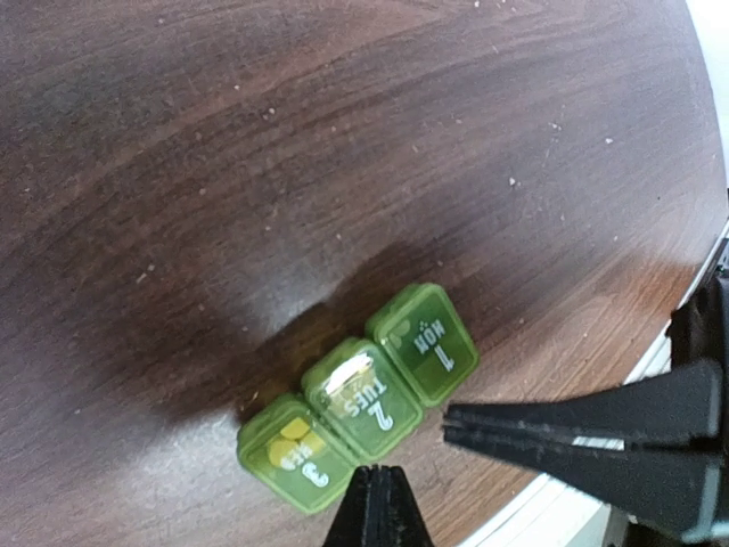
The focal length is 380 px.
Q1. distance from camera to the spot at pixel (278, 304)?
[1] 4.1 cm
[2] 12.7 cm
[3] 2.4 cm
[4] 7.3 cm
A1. 2

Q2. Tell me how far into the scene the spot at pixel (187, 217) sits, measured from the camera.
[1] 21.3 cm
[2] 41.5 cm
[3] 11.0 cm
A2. 3

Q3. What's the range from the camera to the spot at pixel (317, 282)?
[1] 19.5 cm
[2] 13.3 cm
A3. 2

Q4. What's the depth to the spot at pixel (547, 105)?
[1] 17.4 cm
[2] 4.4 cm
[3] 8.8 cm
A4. 1

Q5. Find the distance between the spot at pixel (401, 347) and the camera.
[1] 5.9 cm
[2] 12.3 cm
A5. 2

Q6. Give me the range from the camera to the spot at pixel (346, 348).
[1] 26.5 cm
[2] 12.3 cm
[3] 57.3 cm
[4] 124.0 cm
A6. 2

